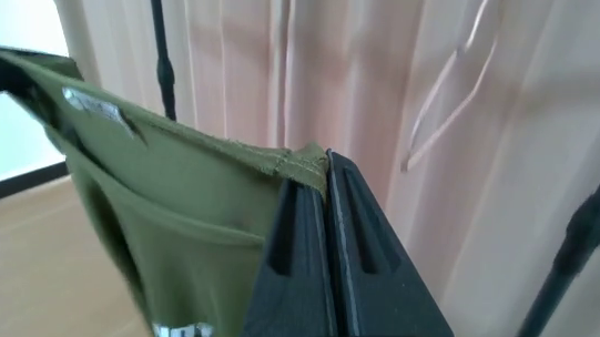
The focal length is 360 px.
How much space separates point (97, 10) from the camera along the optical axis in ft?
3.685

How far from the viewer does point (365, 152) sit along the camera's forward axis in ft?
2.613

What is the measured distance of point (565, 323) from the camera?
28.89 inches

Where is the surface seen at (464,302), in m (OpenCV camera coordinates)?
(0.386, 0.314, 0.840)

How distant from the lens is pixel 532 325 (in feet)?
1.445

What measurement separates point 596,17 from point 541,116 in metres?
0.154

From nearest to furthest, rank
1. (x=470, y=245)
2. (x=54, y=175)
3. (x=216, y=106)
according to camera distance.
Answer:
(x=470, y=245), (x=216, y=106), (x=54, y=175)

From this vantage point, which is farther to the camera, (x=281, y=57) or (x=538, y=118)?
(x=281, y=57)

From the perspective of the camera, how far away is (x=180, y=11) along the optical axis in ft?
2.998

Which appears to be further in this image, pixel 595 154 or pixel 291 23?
pixel 291 23

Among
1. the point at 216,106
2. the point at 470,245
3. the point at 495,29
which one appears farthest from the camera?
the point at 216,106

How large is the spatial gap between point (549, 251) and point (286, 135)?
0.601 m

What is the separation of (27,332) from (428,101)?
1.273 meters

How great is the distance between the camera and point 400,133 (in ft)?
2.444

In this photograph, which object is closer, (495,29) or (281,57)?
(495,29)

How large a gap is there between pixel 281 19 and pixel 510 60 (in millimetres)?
449

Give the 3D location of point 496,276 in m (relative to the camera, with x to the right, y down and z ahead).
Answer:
(0.421, 0.232, 0.767)

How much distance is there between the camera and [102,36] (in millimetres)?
1165

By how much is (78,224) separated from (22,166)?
532 mm

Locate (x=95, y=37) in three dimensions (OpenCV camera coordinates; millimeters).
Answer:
(-674, -435, 1192)

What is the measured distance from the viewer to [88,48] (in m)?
1.245

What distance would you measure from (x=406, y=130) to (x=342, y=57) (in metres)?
0.200

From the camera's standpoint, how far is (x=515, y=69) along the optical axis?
1.921ft
